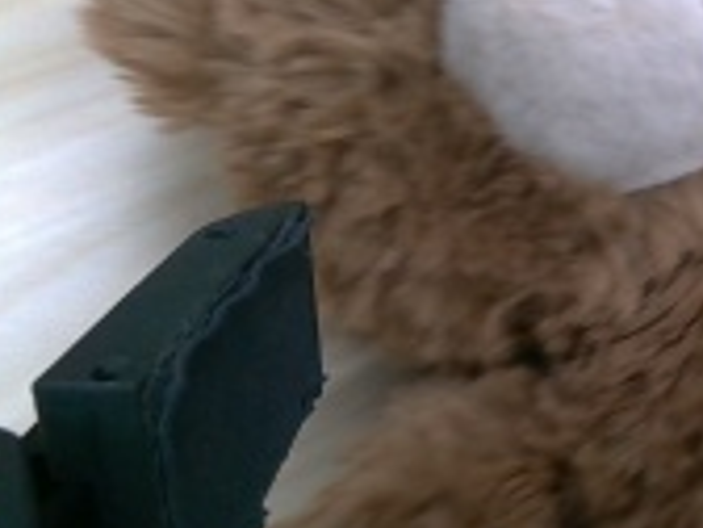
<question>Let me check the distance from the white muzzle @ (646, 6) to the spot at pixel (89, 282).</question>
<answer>137mm</answer>
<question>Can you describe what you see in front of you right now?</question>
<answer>A fluffy brown item that looks like a plush toy fills much of the view, with a smooth whitish patch at the upper right. It is on a pale, streaky surface. A dark gripper finger reaches in from the lower left.</answer>
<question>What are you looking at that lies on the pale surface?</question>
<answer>A furry brown plush item</answer>
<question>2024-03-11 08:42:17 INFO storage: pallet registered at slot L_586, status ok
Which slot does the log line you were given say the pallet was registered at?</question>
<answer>L_586</answer>
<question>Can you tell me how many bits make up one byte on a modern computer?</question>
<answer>Eight bits</answer>
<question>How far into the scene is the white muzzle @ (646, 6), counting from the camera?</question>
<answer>134mm</answer>
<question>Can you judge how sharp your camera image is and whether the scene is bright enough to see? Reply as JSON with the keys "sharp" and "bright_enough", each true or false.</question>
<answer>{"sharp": false, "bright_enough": true}</answer>
